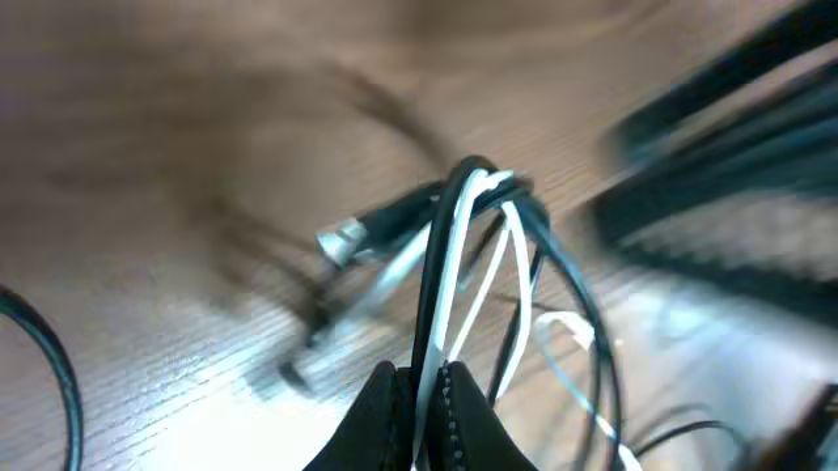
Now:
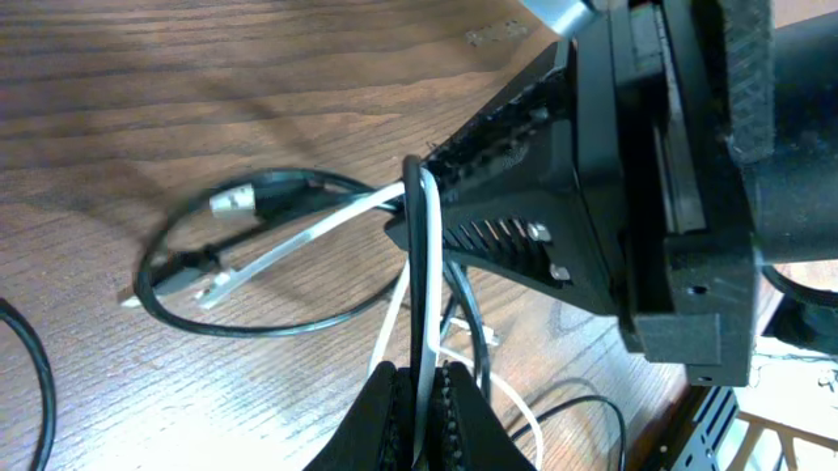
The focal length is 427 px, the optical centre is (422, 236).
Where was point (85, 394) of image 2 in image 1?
[111, 406]
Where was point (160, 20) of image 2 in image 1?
out of view
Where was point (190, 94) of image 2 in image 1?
out of view
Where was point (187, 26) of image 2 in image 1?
out of view
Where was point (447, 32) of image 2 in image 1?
out of view
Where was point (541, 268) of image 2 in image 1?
moved
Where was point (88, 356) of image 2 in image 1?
[114, 357]
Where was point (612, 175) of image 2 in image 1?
moved
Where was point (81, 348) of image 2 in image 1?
[105, 347]
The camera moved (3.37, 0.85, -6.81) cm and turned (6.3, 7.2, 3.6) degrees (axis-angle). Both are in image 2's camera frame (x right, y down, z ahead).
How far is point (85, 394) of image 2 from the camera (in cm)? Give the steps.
Match in image 1: (111, 406)
Lens distortion: small
Without the rotation = (111, 406) rotated by (-6.3, -7.2, -3.6) degrees = (13, 511)
Disparity in y = 511 - 394 = 117 px
Pixels from centre = 511 - 236 = 275 px
Depth = (focal length × move down - pixels from centre × move ahead) / disparity = (427 × 0.85 - 275 × (-6.81)) / 117 = (362.95 - (-1872.75)) / 117 = 2235.7 / 117 = 19.1 cm
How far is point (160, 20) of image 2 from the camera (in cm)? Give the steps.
Match in image 1: out of view, so can't triangulate
Depth by eye ≈ 22.6 cm
